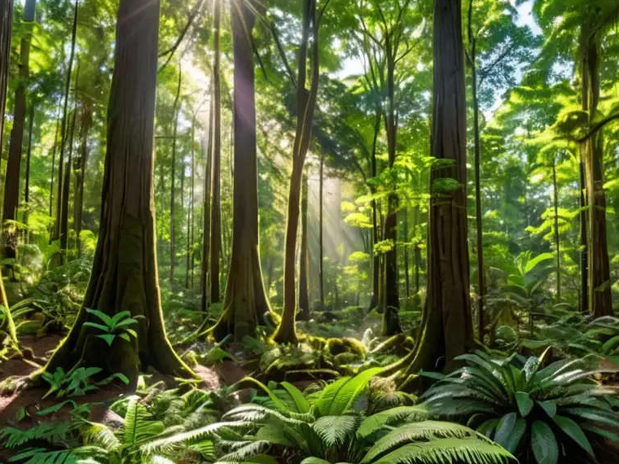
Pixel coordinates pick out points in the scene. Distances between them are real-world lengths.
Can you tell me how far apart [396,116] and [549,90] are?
5.15m

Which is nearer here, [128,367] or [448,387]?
[448,387]

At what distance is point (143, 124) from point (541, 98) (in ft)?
35.7

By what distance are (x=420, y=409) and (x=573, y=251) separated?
18.8m

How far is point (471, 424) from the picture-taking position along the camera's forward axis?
3.11 meters

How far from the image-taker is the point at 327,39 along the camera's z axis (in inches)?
512

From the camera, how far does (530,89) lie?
36.2 feet

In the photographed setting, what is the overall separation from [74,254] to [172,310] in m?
3.54

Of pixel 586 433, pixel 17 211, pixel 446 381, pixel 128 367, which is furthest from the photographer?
pixel 17 211

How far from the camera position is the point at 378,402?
3784 mm

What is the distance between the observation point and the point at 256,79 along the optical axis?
51.6 feet

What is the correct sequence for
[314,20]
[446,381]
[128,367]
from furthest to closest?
[314,20], [128,367], [446,381]

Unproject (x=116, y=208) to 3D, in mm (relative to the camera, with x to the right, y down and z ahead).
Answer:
(-2565, -290, 5364)

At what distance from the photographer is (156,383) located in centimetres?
451

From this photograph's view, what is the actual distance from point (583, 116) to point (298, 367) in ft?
28.6

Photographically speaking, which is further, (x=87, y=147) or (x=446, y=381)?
(x=87, y=147)

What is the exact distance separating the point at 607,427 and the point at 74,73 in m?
17.3

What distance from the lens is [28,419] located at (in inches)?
144

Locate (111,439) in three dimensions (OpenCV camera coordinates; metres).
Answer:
(-1.48, 1.56, 2.90)

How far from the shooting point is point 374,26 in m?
14.1

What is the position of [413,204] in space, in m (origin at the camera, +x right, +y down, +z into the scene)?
(1.52, -0.38, 5.61)

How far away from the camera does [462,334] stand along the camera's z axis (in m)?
4.71

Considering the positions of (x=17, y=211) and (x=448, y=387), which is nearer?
(x=448, y=387)
